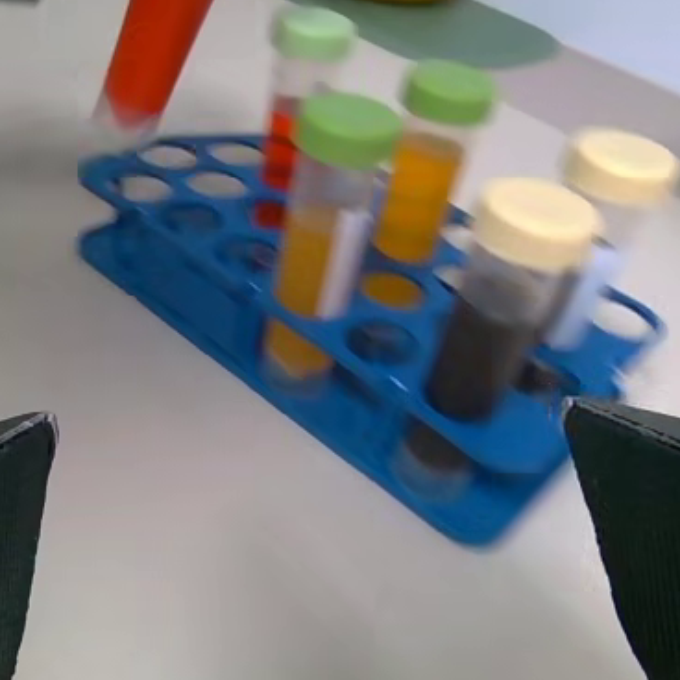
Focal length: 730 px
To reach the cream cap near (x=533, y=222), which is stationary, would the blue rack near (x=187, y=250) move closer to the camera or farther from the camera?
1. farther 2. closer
2.
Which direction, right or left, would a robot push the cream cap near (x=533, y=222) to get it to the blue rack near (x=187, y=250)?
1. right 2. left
2.
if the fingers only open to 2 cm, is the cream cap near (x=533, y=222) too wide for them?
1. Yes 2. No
1.
